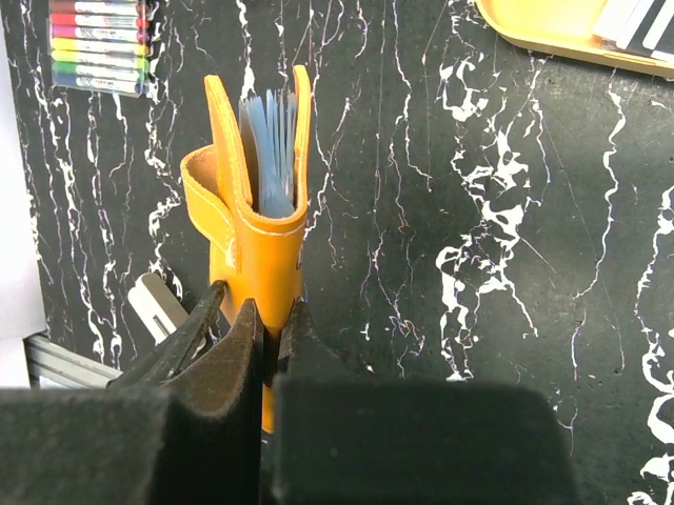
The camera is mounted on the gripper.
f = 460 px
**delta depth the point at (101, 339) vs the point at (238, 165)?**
46.4 cm

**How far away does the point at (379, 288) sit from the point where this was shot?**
38.8 cm

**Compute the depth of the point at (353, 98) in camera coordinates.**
36.5 cm

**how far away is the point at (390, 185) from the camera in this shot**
36.6 cm

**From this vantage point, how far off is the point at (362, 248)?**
38.8 cm

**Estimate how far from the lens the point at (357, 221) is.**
38.5 cm

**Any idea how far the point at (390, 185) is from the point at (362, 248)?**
5.8 cm

